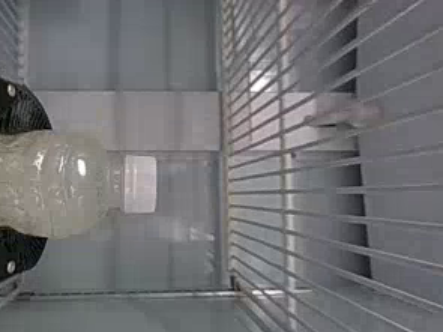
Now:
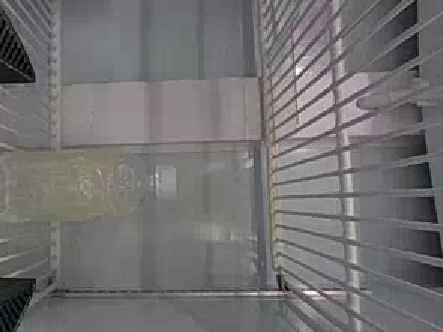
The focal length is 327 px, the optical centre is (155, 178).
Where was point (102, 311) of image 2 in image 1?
[69, 314]
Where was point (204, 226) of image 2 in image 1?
[166, 230]
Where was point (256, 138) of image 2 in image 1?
[215, 150]
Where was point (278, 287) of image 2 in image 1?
[231, 287]
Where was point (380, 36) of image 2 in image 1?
[327, 60]
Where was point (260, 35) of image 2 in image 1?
[221, 52]
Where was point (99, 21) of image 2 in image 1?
[68, 28]
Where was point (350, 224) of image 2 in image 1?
[290, 237]
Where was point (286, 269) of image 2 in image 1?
[238, 272]
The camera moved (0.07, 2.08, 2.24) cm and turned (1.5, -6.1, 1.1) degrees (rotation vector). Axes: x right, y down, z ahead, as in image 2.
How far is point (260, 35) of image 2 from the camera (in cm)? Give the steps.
In image 1: (221, 52)
Lens distortion: small
With the camera's turn undone = (221, 52) rotated by (-1.5, 6.1, -1.1) degrees = (255, 57)
Disparity in y = 57 - 35 = 22 px
Pixels from centre = 57 - 178 = -121 px
Depth = (focal length * move down - pixels from centre * move ahead) / disparity = (327 * 2.08 - (-121) * 2.24) / 22 = (680.16 - (-271.04)) / 22 = 951.2 / 22 = 43.2 cm
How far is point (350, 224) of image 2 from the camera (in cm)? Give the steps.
In image 1: (290, 237)
Lens distortion: small
With the camera's turn undone = (290, 237) rotated by (-1.5, 6.1, -1.1) degrees = (335, 246)
Disparity in y = 246 - 224 = 22 px
Pixels from centre = 246 - 178 = 68 px
Depth = (focal length * move down - pixels from centre * move ahead) / disparity = (327 * 2.08 - 68 * 2.24) / 22 = (680.16 - 152.32) / 22 = 527.84 / 22 = 24.0 cm
